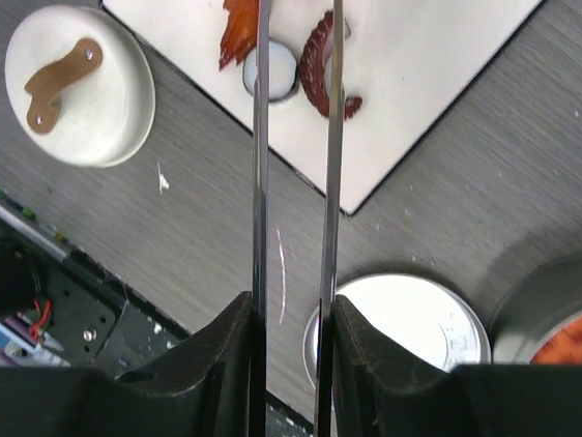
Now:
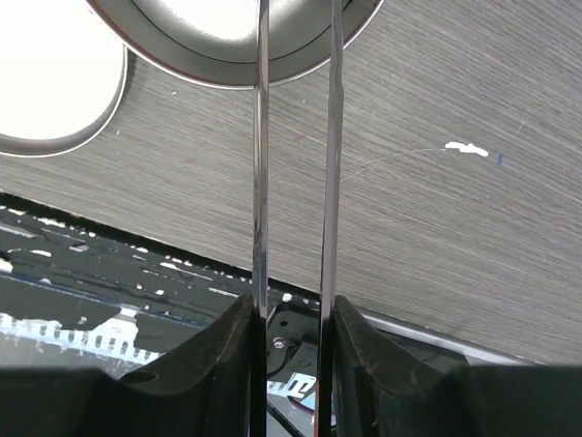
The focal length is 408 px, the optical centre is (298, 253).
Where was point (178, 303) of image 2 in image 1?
out of view
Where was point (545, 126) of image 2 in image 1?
out of view
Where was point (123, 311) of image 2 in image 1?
out of view
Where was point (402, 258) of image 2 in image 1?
out of view
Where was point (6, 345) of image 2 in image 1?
out of view
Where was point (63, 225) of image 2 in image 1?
out of view
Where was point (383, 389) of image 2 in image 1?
on the gripper
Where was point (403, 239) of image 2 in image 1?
out of view
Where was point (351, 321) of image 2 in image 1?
on the gripper
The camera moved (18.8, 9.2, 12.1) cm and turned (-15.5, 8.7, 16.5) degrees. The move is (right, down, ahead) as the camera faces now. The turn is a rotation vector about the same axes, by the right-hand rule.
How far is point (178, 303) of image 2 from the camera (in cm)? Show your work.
Match in image 1: out of view, so can't triangulate
Estimated depth ≈ 33.2 cm
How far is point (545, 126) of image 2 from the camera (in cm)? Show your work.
Match in image 1: out of view, so can't triangulate
Estimated depth ≈ 26.3 cm
